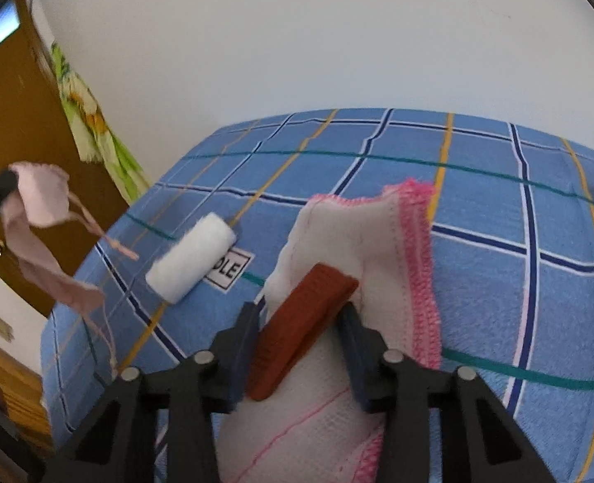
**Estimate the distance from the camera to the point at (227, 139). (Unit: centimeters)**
Close to 38.6cm.

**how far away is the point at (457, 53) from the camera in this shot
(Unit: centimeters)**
About 17.2cm.

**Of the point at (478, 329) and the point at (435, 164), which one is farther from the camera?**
The farther one is the point at (435, 164).

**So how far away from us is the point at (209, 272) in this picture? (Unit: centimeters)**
Around 18.6cm.

